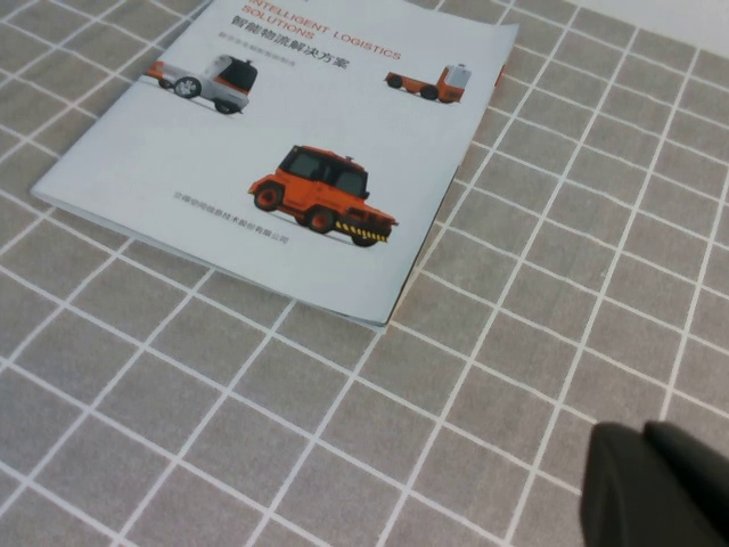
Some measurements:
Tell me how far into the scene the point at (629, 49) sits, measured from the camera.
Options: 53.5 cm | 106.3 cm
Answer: 53.5 cm
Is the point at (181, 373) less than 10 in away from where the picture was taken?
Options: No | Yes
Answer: No
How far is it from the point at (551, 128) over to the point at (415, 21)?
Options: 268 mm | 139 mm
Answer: 139 mm
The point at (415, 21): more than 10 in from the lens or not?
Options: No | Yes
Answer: Yes
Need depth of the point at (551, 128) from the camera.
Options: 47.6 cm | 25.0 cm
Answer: 47.6 cm
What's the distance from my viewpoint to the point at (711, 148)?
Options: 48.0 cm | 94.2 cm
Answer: 48.0 cm
